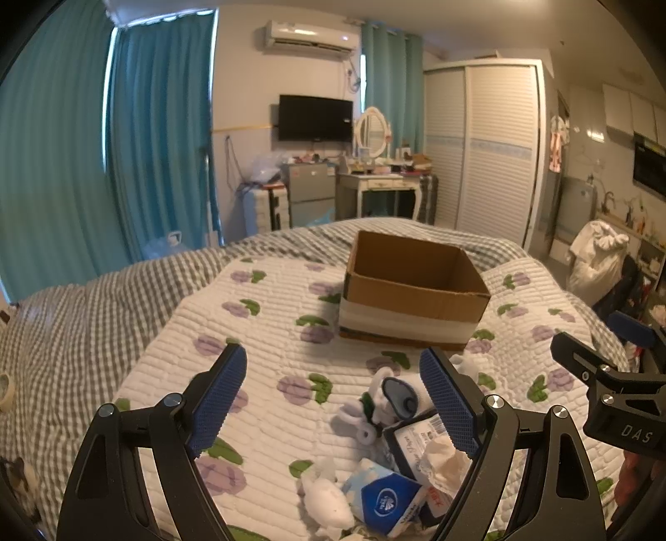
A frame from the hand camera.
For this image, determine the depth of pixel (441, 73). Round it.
approximately 6 feet
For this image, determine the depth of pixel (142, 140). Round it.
approximately 5 feet
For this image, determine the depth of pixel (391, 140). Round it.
approximately 8 feet
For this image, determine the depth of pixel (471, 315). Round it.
approximately 1 foot
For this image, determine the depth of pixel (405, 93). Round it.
approximately 7 feet
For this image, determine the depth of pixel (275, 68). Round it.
approximately 5 feet
